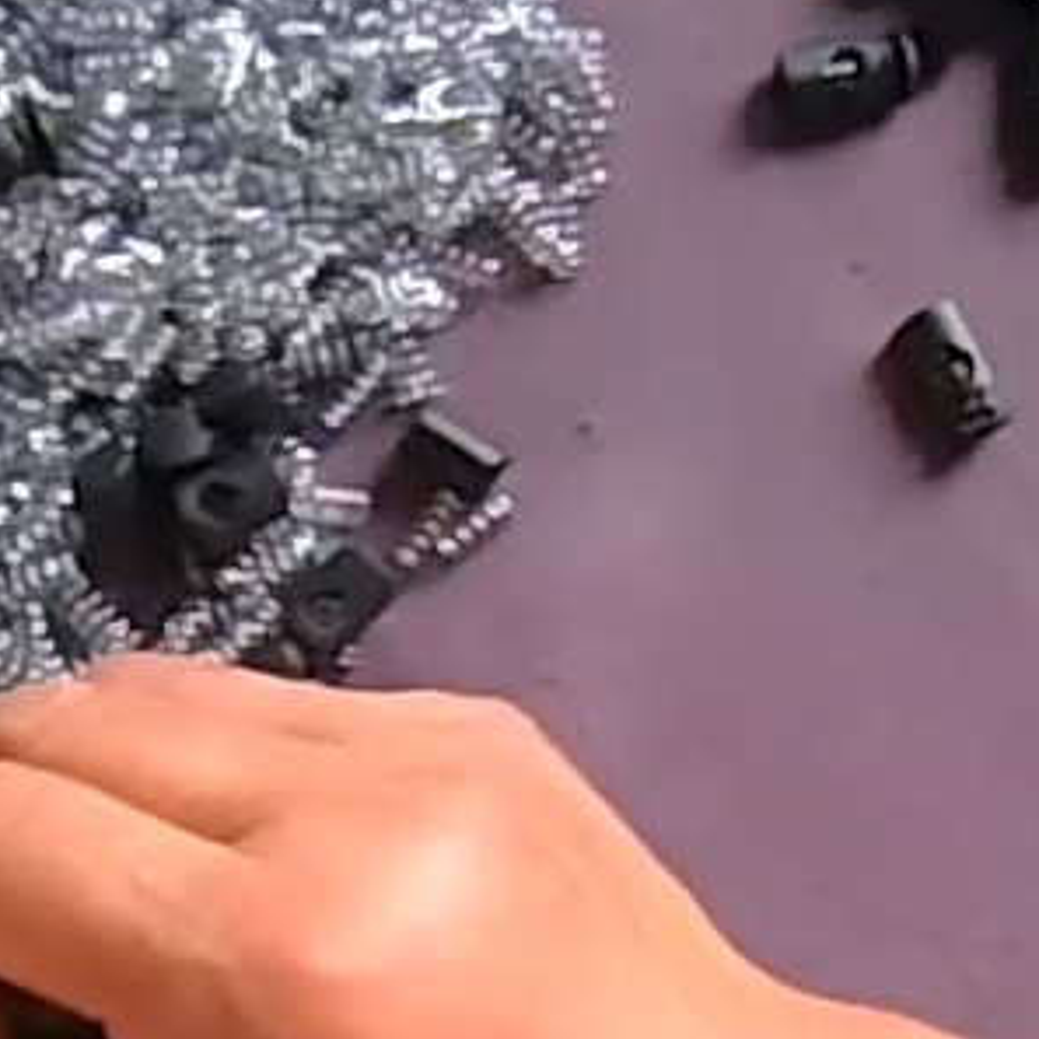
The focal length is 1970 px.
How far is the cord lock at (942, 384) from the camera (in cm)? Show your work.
Edge pixels: (908, 314), (972, 455)
Real size: about 2.3 cm
Size in the image = sqrt((972 - 908)^2 + (455 - 314)^2) = 155 px
Depth = focal length * real size / size in the image = 1970 * 2.3 / 155 = 29.2 cm
